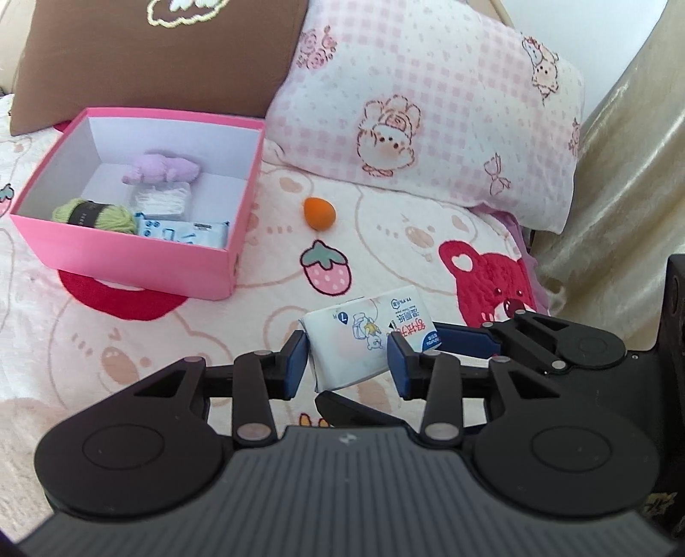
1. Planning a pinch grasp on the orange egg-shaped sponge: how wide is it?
Around 43 millimetres, I'd say.
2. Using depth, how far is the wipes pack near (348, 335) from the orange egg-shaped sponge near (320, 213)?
Estimated: 289 millimetres.
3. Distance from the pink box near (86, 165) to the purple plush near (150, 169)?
Approximately 140 millimetres.
